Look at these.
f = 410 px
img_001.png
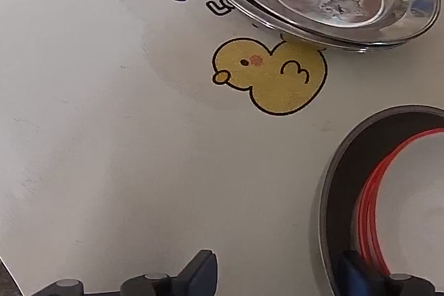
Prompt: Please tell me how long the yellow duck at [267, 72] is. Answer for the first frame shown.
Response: 6.9 centimeters.

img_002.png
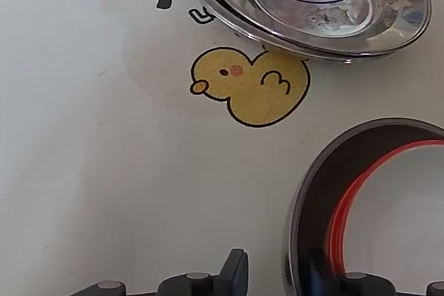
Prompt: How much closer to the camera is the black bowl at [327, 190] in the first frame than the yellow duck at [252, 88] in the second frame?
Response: 7.5 centimeters.

